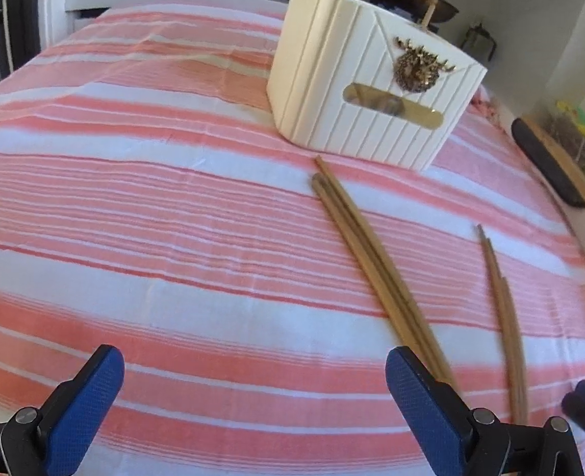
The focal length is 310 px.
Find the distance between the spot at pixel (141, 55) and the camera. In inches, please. 11.8 in.
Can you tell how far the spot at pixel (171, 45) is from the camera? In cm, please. 33.5 cm.
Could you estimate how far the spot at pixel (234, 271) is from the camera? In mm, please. 155 mm.
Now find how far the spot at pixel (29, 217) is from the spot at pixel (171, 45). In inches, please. 12.4 in.
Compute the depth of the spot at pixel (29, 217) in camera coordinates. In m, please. 0.134 m.
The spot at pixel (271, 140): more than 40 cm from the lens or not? No.
